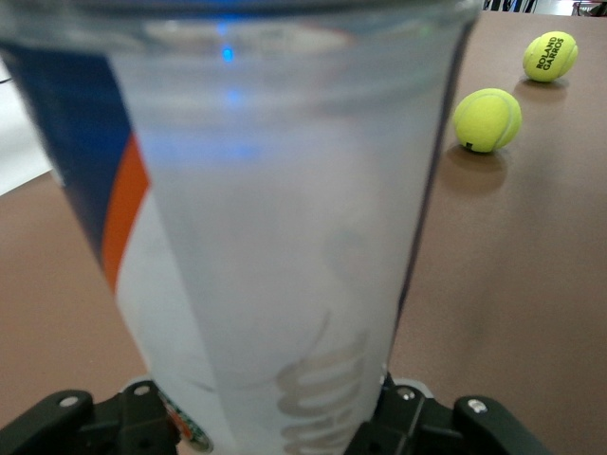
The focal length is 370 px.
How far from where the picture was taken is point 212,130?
0.071 metres

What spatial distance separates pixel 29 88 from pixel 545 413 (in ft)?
0.858

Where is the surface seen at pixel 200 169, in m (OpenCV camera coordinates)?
(-0.021, -0.012, 0.071)

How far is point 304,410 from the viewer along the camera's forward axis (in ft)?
0.287

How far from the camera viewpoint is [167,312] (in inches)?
3.14

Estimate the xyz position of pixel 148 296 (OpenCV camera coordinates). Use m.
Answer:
(-0.034, 0.014, 0.079)

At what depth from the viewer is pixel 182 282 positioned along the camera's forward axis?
7.7 centimetres

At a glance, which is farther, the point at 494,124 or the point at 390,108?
the point at 494,124

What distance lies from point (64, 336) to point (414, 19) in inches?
11.96

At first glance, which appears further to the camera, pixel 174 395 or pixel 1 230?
pixel 1 230

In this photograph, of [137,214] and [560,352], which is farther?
[560,352]

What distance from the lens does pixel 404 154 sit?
5.96 inches

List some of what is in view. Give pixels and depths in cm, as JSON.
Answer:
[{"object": "can", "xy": [276, 238], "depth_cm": 7.7}]

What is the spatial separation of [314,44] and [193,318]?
6.6 cm

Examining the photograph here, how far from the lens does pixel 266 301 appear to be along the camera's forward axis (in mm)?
80

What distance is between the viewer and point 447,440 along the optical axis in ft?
0.336

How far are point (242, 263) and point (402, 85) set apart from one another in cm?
11.9

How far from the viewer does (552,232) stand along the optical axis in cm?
30.8
